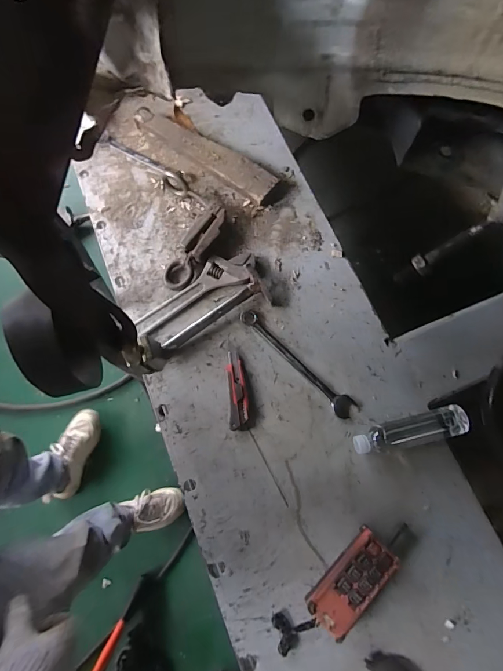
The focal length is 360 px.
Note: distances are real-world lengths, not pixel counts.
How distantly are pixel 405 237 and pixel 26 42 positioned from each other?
133.6cm

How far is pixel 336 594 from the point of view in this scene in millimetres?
585

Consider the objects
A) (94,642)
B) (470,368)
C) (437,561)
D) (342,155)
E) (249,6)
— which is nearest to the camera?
(249,6)

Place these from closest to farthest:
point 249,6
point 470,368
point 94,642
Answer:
point 249,6, point 470,368, point 94,642

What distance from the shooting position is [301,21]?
38.1 cm

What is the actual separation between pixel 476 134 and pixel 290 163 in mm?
444

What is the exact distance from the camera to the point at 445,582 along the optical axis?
0.64 meters

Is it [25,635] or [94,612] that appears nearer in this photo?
[25,635]

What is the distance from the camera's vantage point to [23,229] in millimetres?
278

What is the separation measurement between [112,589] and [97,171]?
1189 millimetres

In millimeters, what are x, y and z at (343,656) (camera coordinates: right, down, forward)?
(152, 526, 583)

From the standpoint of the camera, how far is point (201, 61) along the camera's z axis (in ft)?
1.42

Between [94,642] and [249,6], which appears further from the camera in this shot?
[94,642]

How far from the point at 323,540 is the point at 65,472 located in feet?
2.47

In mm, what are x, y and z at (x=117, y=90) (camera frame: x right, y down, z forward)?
(-182, -333, 484)

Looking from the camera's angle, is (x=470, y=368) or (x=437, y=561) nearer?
(x=437, y=561)

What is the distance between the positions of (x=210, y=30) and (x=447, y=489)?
804 millimetres

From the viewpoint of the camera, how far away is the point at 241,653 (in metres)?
0.60

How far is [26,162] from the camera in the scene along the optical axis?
0.29m

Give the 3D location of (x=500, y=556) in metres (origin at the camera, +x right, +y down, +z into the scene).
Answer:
(0.453, 0.401, 0.645)

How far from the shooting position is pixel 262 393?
0.71m

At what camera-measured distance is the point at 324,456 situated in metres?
0.69

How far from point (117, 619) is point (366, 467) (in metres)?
0.89
